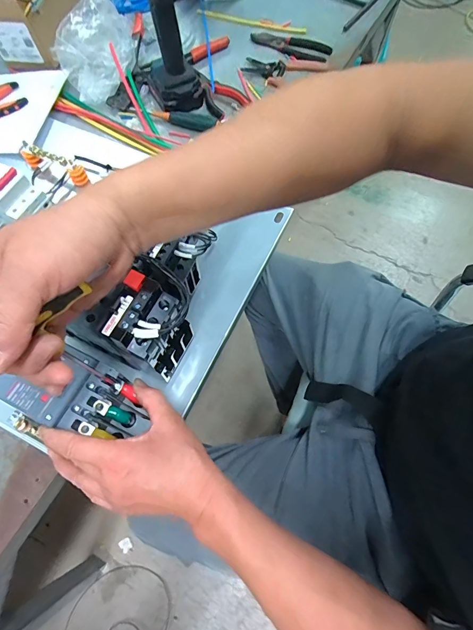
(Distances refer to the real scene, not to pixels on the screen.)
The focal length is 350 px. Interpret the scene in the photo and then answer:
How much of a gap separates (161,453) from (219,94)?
593 mm

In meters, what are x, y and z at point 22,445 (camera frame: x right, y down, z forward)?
(-0.237, 0.145, 0.391)

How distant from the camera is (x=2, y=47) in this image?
0.62m

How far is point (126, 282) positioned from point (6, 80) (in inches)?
23.68

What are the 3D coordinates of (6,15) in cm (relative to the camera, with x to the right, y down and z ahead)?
(-37.7, -49.1, 57.9)

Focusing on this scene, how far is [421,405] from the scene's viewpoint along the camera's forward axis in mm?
356

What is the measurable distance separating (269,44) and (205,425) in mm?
891

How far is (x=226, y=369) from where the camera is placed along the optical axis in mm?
1077

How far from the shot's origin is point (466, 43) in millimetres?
2011

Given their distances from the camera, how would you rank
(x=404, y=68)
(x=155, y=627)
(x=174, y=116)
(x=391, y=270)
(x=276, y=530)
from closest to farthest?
(x=404, y=68) < (x=276, y=530) < (x=174, y=116) < (x=155, y=627) < (x=391, y=270)

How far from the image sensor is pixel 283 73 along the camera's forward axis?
2.076 feet

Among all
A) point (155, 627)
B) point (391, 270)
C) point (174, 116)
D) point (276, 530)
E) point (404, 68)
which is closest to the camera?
point (404, 68)

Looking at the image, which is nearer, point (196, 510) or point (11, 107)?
point (196, 510)

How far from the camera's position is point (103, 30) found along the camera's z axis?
598mm

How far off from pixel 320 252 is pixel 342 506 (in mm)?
937

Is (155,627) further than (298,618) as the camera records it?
Yes

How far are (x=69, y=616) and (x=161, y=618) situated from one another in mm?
212

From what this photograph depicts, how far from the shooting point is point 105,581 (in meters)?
0.85

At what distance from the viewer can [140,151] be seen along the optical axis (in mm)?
564

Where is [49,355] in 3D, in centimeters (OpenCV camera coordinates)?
(-11.8, 2.6, 22.2)

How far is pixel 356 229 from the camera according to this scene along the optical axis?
125.7 cm

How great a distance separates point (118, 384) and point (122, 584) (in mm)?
749

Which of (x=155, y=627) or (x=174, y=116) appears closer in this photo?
(x=174, y=116)
